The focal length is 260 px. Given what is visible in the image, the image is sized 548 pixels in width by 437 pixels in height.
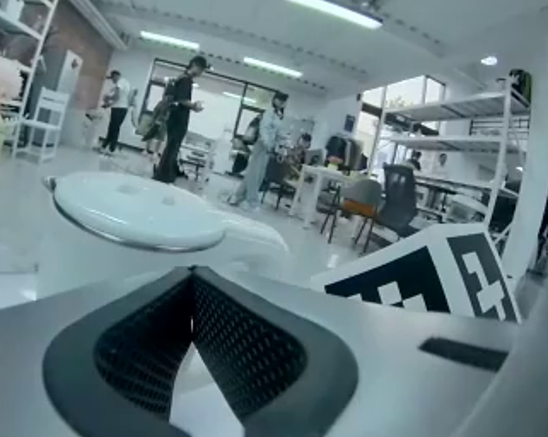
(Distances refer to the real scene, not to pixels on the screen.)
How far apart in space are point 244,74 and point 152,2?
7.558 ft

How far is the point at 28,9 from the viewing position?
151.9cm

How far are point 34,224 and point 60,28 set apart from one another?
388.8cm

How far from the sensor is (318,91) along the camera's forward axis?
520.4 centimetres

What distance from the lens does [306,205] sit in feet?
13.332

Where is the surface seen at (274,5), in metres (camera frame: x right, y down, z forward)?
(0.185, -3.025, 3.012)

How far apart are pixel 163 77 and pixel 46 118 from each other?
98.14 inches

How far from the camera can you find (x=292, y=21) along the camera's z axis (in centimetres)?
338.4

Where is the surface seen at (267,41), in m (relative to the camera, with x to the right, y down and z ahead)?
(0.035, -3.291, 4.223)

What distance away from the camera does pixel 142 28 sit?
3649 mm

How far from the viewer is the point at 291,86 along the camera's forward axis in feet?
16.778

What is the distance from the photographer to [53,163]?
2.373 meters

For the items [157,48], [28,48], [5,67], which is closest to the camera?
[5,67]

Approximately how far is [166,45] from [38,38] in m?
2.817

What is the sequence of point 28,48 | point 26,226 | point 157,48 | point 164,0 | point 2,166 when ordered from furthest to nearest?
point 157,48 > point 164,0 > point 28,48 > point 2,166 > point 26,226

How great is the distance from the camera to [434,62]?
3682mm

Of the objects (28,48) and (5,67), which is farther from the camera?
(28,48)

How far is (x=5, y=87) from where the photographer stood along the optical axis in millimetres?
206

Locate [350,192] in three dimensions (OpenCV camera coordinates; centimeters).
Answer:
(85.1, -26.8, 296.9)

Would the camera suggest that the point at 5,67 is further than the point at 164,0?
No

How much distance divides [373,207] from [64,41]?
5380 millimetres

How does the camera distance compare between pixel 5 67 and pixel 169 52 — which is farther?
pixel 169 52

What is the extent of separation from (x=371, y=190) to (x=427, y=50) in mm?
2300
